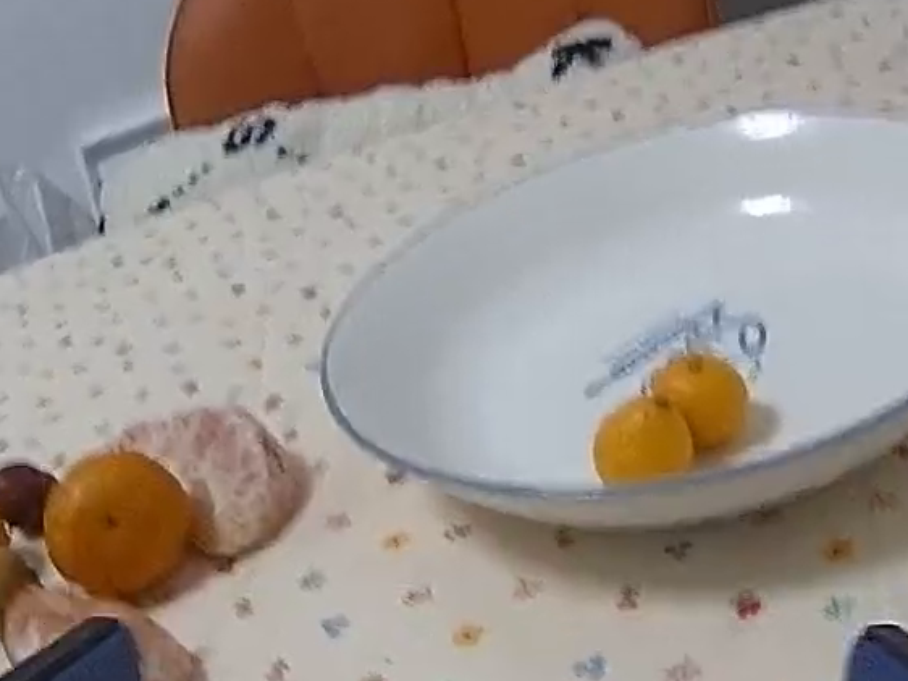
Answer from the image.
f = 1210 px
**What horizontal direction, left or right, takes the white bowl @ (x=853, y=259) to the large orange @ (x=117, y=521) in this picture?**
left

**Does the large orange @ (x=117, y=521) measure over 2 cm across? Yes or no?**
Yes

**From the large orange @ (x=117, y=521), is the white bowl @ (x=853, y=259) down or up in the frame?**
up

